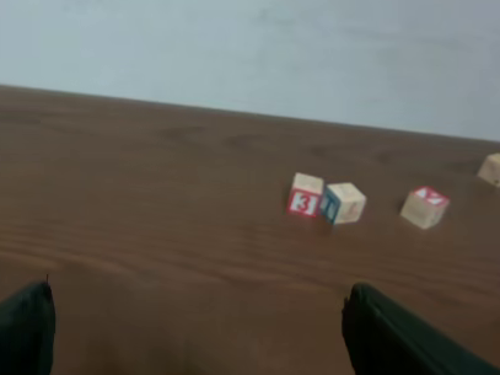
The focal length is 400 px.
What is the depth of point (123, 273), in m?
0.32
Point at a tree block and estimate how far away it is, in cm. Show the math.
Location: (425, 205)
Edge pixels: (408, 198), (441, 216)
Apparent span = sqrt((441 - 408)**2 + (216 - 198)**2) = 38 px
Real span ~ 3.7 cm
Depth = focal length * real span / apparent span = 400 * 3.7 / 38 = 38.9 cm
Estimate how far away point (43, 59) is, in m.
0.58
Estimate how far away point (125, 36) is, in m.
0.56
